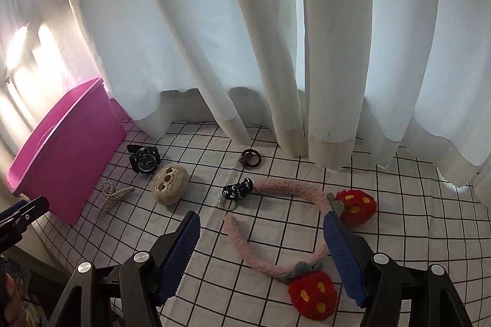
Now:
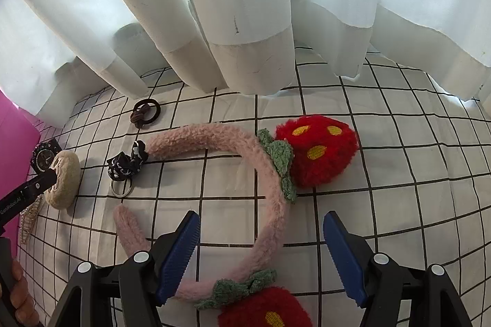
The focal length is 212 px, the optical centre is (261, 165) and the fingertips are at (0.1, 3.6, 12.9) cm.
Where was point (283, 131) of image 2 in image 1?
[340, 195]
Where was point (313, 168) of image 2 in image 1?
[351, 217]
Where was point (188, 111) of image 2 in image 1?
[281, 167]
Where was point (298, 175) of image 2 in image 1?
[343, 219]
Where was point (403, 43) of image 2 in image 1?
[422, 145]
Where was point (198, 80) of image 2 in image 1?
[293, 150]
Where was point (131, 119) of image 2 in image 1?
[240, 160]
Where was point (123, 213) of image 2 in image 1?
[234, 220]
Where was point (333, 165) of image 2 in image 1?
[362, 218]
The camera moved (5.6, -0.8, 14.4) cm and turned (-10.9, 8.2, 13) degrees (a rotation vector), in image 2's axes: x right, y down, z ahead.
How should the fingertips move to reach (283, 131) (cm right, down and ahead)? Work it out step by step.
In image 1: (340, 195)
Lens distortion: too large to triangulate
Depth ≈ 15.8 cm
Right of the camera = (x - centre x) · depth / focal length = (283 - 261) · 15.8 / 212 = 1.6 cm
Down from the camera = (y - centre y) · depth / focal length = (131 - 165) · 15.8 / 212 = -2.5 cm
Offset = (right, down, depth) - fingertips = (1.6, -2.5, 15.8) - (0.1, 3.6, 12.9) = (1.5, -6.1, 2.9) cm
Would the fingertips close on that exact spot? no
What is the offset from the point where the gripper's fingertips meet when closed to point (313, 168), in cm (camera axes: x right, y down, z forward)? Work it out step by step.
In image 1: (351, 217)
Lens distortion: too large to triangulate
Depth ≈ 14.2 cm
Right of the camera = (x - centre x) · depth / focal length = (313 - 261) · 14.2 / 212 = 3.5 cm
Down from the camera = (y - centre y) · depth / focal length = (168 - 165) · 14.2 / 212 = 0.2 cm
Offset = (right, down, depth) - fingertips = (3.5, 0.2, 14.2) - (0.1, 3.6, 12.9) = (3.4, -3.4, 1.3) cm
Would the fingertips close on that exact spot? no
